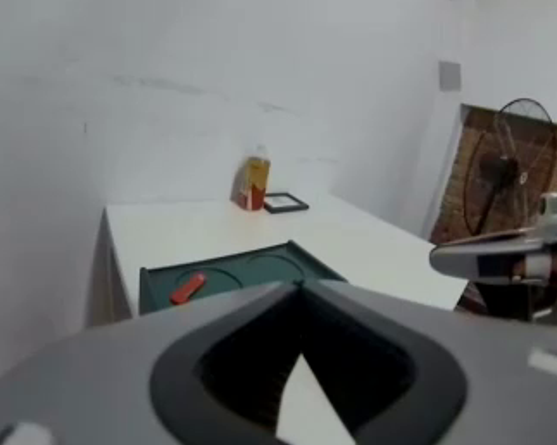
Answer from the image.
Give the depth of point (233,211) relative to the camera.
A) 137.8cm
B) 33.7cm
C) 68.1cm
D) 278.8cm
C
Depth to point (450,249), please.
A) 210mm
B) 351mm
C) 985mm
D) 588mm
A
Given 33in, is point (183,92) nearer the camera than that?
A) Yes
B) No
A
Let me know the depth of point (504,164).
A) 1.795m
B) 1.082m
B
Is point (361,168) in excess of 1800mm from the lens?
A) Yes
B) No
B
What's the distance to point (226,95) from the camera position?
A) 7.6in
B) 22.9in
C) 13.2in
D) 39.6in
B
